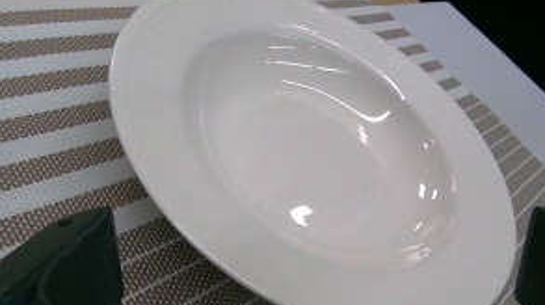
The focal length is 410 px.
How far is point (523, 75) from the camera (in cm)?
44.8
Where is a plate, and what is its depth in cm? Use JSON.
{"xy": [315, 166], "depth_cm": 22.0}
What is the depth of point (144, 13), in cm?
18.2
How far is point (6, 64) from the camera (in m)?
0.182
